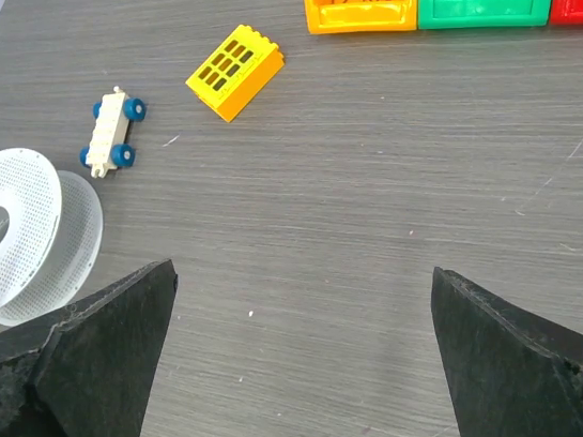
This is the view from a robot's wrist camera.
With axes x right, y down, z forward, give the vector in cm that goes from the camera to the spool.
(-31.9, 1.8, 49.2)
